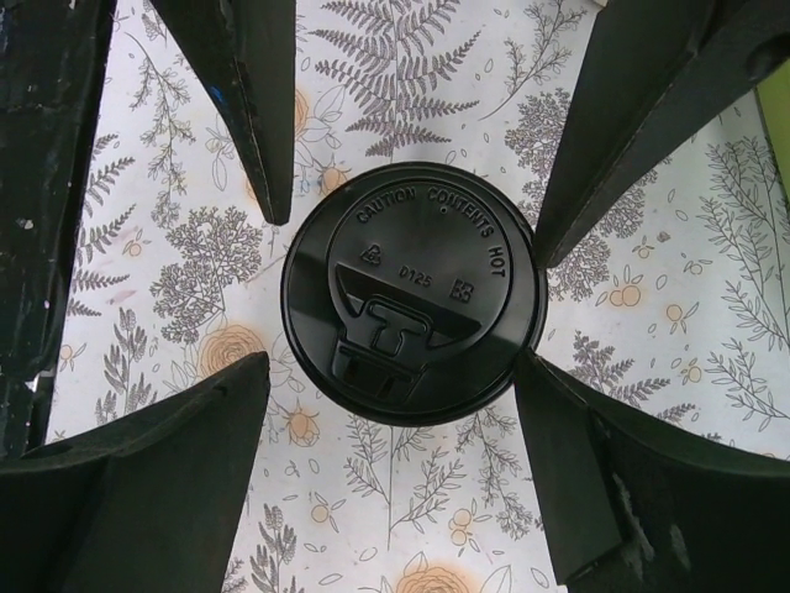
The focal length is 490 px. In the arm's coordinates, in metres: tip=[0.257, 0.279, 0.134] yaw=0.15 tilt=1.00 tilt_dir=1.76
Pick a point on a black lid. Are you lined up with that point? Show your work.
Black lid: pixel (415, 289)
Spot straight below the gripper: (391, 364)
Offset right in the picture ≈ 0.008 m
Offset up in the picture ≈ 0.023 m
Picture right, in the arm's axes = (cos(yaw), sin(yaw)) = (cos(0.15), sin(0.15)) = (0.989, 0.149)
Picture up, in the arm's axes = (-sin(yaw), cos(yaw)) = (-0.149, 0.989)
Move = offset right × picture right + offset up × picture up = 0.008 × (0.989, 0.149) + 0.023 × (-0.149, 0.989) = (0.004, 0.024) m
New position = tip + move = (0.257, 0.279) + (0.004, 0.024) = (0.261, 0.303) m
Distance to move = √(0.004² + 0.024²) = 0.024 m
Lined up (within 0.02 m)? 0.024 ≥ 0.02, so no
